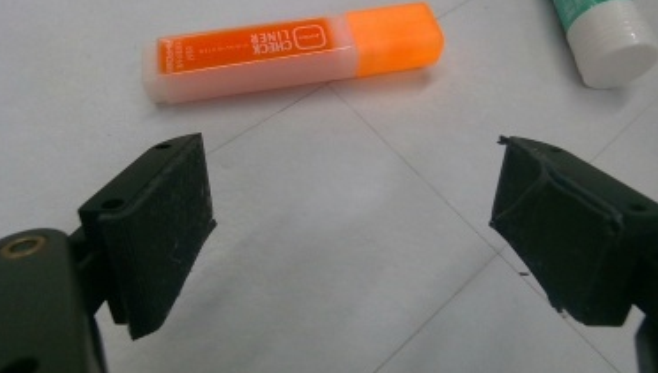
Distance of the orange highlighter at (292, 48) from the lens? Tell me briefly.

About 0.144 m.

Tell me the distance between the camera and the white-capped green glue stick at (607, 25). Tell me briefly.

About 0.154 m from the camera.

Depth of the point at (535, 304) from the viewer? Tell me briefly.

Somewhere near 0.123 m.

